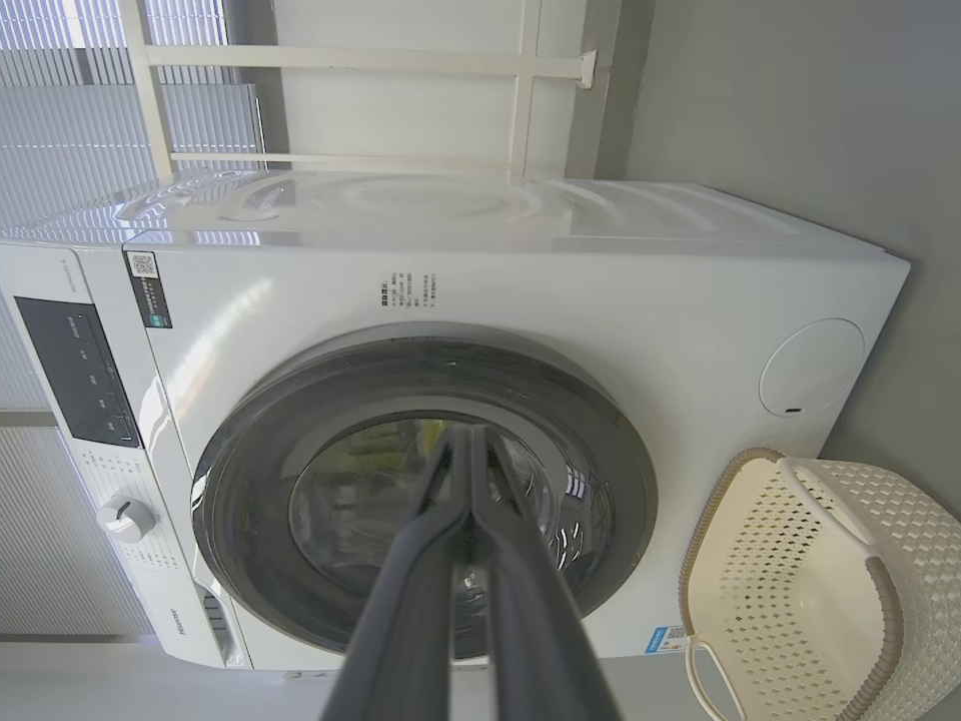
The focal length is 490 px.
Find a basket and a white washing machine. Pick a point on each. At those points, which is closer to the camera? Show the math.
Basket: at (844, 594), depth: about 51.8 cm
White washing machine: at (279, 318), depth: about 40.4 cm
Compare the depths: 40.4 < 51.8
Closer to the camera: white washing machine
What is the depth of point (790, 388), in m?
0.459
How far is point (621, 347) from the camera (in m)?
0.428
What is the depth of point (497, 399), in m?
0.408
